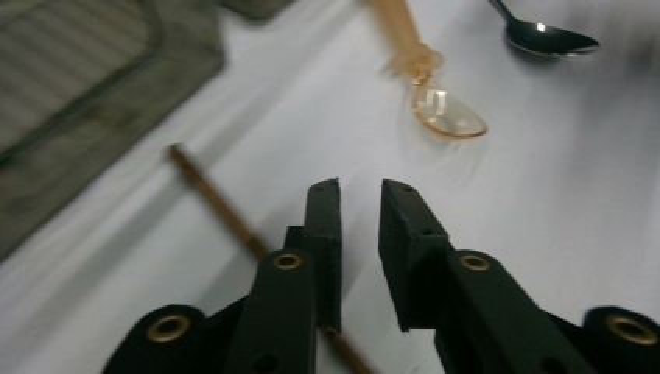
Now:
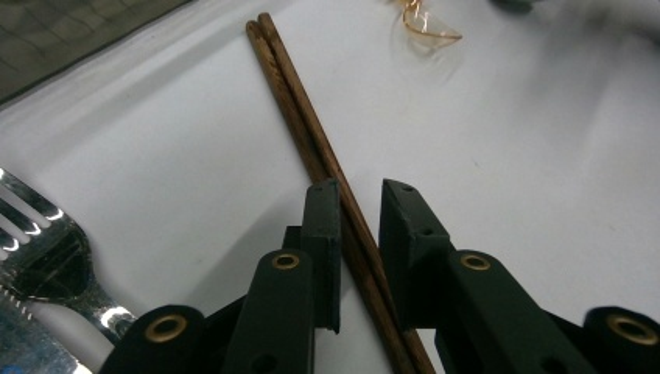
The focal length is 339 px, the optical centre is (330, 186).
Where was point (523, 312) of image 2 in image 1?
on the gripper
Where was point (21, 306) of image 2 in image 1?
out of view
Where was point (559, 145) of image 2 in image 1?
[614, 246]
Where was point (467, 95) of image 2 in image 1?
[496, 193]
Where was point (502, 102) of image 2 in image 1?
[538, 195]
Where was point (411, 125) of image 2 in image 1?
hidden
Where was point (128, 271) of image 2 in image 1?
out of view
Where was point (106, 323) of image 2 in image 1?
out of view
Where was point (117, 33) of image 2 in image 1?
[77, 186]
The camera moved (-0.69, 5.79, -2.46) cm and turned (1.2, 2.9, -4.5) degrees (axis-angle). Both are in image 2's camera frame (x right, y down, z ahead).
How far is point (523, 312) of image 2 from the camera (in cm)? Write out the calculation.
Same point in image 1: it moves with the camera, so can't triangulate
Depth by eye ~ 5.6 cm
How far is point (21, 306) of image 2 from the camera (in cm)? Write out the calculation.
Same point in image 1: out of view, so can't triangulate
Depth by eye ~ 9.2 cm
